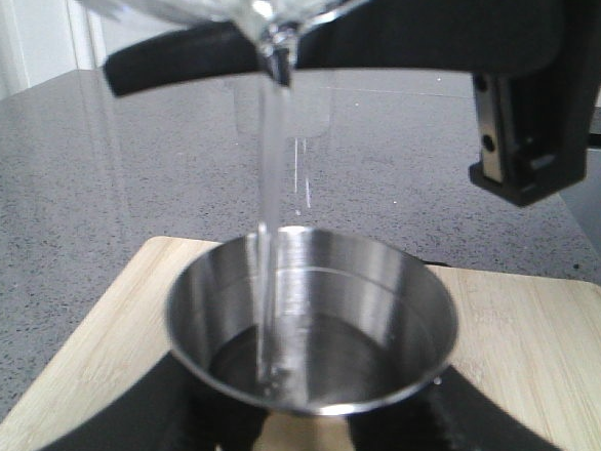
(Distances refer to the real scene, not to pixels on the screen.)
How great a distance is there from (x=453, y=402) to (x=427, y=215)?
0.339 meters

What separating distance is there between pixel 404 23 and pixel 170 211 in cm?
33.5

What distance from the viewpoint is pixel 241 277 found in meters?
0.133

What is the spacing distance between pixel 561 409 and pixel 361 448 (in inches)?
7.13

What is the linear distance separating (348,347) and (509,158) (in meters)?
0.063

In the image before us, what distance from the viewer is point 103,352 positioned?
0.239 m

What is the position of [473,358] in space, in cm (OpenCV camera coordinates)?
(8.3, 6.3, 24.6)

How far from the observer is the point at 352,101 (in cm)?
67.0

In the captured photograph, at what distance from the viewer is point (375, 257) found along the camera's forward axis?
0.132m

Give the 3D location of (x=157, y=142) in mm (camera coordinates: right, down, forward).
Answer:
(-146, -84, 513)

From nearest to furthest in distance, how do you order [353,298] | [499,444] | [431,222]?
[499,444] → [353,298] → [431,222]

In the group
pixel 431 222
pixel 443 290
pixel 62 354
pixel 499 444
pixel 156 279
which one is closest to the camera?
pixel 499 444

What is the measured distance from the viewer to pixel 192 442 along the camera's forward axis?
0.080 metres

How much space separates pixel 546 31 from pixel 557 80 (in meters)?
0.021

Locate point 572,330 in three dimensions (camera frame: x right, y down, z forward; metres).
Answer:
(0.141, 0.054, 0.266)

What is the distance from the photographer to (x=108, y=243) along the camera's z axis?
350 millimetres

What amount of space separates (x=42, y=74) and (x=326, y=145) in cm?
43.9

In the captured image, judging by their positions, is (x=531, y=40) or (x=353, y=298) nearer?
(x=531, y=40)

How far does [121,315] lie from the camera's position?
260 mm

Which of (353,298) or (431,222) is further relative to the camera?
(431,222)

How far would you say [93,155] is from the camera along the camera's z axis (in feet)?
1.568

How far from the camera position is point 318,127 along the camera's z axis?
1.883 ft

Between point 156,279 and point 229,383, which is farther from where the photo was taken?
point 156,279
